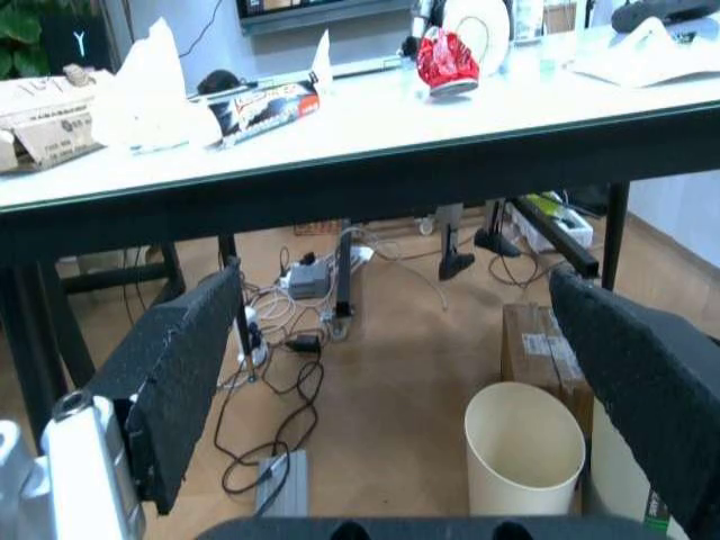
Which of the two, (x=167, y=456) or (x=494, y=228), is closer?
(x=167, y=456)

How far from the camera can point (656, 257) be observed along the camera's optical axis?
1.583 meters

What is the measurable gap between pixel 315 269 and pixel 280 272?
0.928ft

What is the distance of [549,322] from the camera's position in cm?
105.1

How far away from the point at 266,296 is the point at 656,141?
1657mm

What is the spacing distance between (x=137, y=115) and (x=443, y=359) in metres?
1.129

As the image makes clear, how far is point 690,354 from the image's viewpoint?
0.078 m

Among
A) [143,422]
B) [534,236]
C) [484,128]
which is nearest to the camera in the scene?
[143,422]

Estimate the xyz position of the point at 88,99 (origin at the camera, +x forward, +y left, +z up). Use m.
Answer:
(0.491, 0.365, 0.173)

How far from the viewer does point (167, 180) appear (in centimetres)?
30.6

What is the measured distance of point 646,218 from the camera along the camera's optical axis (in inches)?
67.50

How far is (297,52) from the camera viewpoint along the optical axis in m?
2.453

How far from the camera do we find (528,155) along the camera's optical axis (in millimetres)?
286

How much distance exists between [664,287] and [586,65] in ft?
4.684

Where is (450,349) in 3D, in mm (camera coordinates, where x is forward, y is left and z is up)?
(1345, -344, -218)

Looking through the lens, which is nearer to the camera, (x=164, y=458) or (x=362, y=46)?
(x=164, y=458)

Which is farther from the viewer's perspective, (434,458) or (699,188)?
(699,188)

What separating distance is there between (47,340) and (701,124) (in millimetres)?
700

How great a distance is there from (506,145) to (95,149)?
1.630 feet

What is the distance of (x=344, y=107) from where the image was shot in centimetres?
44.0

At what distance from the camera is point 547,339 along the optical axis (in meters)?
1.002

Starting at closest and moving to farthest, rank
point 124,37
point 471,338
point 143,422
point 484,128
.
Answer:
point 143,422
point 484,128
point 471,338
point 124,37

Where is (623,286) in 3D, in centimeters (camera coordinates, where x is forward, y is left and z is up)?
(146.2, -107.8, -4.9)
